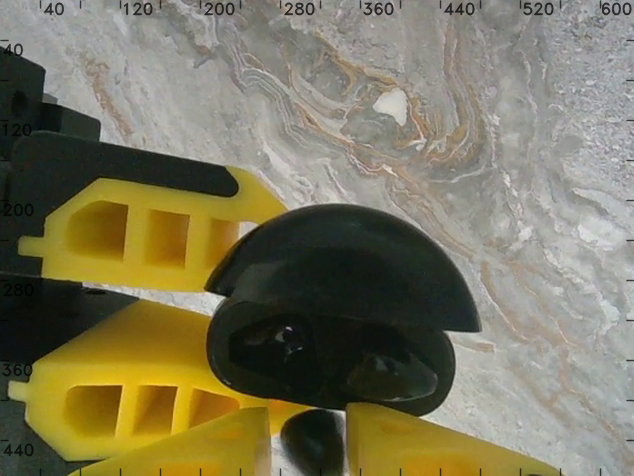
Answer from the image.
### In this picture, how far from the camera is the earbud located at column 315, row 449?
~92 mm

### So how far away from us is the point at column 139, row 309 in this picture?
~118 mm

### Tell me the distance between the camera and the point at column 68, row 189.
~81 mm

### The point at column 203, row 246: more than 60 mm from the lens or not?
yes

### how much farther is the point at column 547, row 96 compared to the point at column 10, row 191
~178 mm

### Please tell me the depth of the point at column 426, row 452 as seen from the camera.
~70 mm

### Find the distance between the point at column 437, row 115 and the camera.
~273 mm

